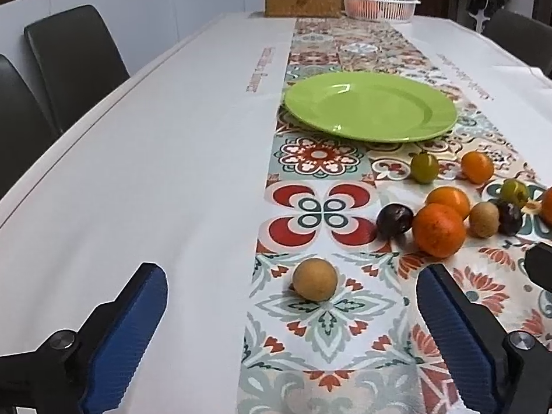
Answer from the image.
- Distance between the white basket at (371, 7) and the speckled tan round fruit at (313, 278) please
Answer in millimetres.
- It's about 1033 millimetres.
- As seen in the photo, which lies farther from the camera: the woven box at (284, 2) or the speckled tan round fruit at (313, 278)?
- The farther one is the woven box.
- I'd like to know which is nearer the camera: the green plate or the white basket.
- Going with the green plate.
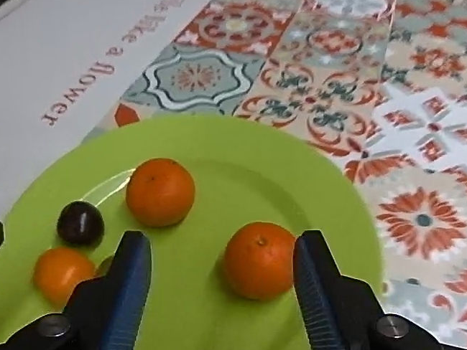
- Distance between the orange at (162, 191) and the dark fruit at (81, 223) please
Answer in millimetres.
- It's about 51 millimetres.
